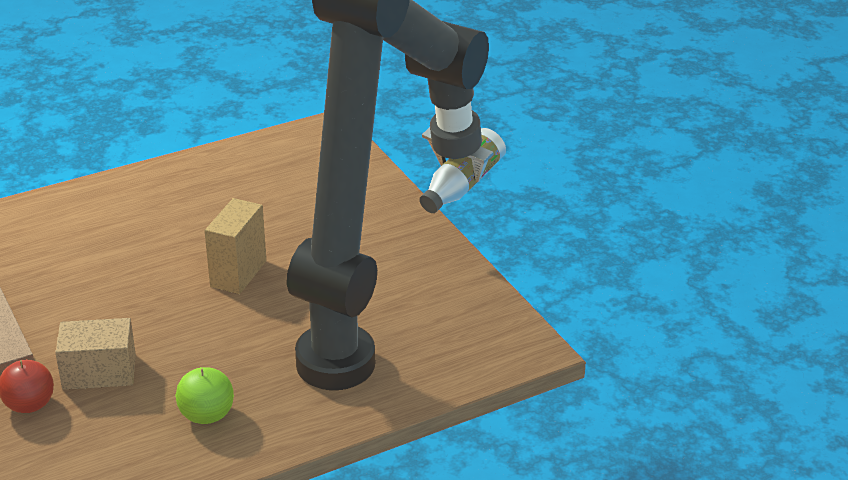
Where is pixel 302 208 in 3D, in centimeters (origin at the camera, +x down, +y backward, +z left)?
(-4.5, -212.7, 17.5)

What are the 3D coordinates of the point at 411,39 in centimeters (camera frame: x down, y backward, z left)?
(-23.4, -171.8, 1.5)

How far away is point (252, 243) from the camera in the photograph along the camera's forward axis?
1965 millimetres

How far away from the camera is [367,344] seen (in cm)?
182.6

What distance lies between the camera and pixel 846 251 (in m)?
3.156

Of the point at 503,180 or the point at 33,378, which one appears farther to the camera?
the point at 503,180

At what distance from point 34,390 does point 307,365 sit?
324 mm

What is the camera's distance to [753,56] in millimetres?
3856

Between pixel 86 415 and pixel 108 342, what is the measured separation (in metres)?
0.091

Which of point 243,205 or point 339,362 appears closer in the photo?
point 339,362

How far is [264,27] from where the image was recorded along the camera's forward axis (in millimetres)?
3972

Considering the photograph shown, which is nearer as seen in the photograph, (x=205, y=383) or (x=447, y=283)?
(x=205, y=383)

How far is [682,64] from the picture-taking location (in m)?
3.819

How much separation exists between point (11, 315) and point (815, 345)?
1.650 m

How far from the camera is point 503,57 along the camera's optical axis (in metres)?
3.844

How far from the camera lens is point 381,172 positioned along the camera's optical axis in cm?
220.6

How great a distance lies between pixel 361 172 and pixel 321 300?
16.5 cm
